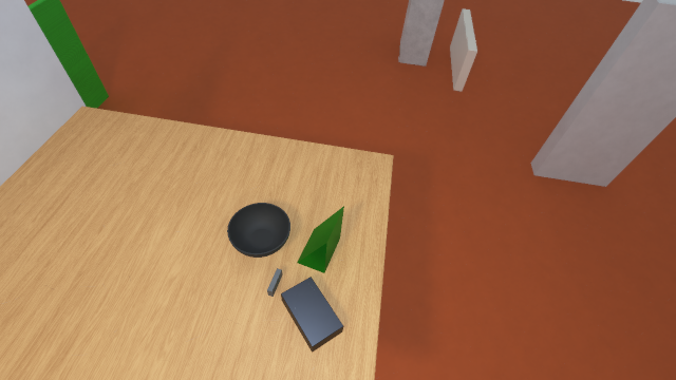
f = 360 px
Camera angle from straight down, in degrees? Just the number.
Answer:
40
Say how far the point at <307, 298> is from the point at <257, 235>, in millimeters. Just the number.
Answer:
207
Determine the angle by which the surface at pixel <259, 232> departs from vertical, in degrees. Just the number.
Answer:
88
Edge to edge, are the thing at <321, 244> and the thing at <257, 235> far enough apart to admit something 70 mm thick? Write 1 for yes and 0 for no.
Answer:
0
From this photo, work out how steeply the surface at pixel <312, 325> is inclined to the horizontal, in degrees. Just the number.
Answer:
0
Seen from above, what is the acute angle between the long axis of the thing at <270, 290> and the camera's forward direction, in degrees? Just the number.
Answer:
12
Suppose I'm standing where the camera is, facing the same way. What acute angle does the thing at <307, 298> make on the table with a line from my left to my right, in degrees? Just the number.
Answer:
56
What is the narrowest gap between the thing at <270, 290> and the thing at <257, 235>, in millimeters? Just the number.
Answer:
33
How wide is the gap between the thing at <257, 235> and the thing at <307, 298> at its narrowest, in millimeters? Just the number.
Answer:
87
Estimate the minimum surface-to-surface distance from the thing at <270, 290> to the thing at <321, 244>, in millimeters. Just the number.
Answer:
42
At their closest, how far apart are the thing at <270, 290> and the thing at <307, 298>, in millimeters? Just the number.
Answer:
20
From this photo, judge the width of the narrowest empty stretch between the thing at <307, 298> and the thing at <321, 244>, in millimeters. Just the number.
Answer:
34
